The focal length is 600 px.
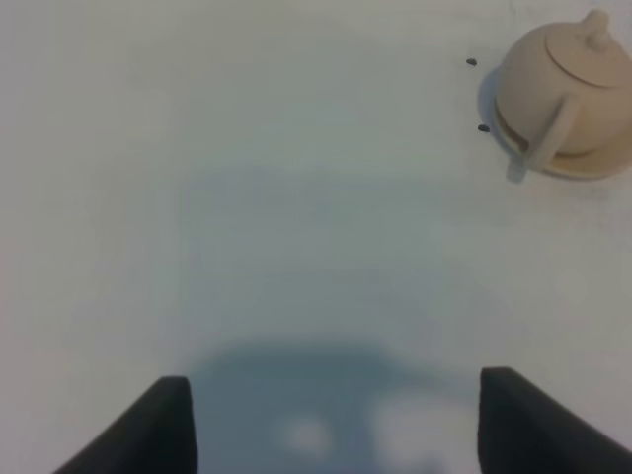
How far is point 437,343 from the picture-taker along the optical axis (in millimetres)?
342

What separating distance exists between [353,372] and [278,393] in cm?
4.2

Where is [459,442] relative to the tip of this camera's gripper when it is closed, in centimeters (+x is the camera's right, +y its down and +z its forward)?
(6.9, 7.5, 19.0)

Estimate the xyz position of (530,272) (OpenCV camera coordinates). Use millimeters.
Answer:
(128, 19, 367)

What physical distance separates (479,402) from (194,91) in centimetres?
36.2

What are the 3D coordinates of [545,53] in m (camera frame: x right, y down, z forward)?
(0.135, -0.113, 0.363)

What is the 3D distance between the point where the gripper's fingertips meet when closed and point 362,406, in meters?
0.207

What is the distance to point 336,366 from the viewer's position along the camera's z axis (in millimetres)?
332

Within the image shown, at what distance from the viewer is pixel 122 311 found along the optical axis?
0.343m

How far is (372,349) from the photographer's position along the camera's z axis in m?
0.338

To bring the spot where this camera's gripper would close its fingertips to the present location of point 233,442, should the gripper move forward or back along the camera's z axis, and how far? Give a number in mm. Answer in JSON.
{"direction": "forward", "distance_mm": 184}

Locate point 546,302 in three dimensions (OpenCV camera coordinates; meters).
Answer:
(0.134, 0.037, 0.358)

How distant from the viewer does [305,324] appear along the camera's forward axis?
0.343 meters

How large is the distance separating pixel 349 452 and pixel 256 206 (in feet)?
0.523

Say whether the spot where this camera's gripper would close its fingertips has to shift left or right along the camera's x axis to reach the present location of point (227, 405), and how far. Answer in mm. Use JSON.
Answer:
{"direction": "left", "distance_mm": 53}

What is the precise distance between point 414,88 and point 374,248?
0.137 metres

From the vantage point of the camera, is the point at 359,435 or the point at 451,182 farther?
the point at 451,182

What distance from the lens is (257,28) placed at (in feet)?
1.510

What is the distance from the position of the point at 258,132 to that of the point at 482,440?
32.5cm

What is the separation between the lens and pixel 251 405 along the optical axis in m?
0.318

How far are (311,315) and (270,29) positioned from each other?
0.777 feet

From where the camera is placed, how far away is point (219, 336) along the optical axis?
1.107 ft

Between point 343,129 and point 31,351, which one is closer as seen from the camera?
point 31,351

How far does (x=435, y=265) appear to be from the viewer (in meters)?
0.366

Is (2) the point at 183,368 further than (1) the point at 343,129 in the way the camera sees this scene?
No
